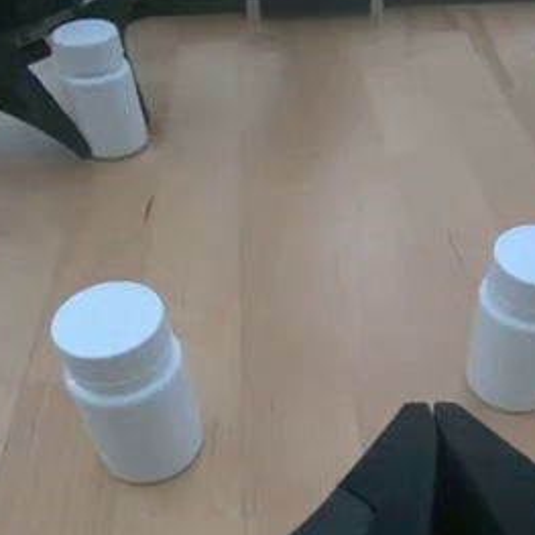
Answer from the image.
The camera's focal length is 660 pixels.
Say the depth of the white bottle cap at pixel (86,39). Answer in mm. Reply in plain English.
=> Somewhere near 361mm.
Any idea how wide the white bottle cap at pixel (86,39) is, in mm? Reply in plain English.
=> Approximately 36mm.
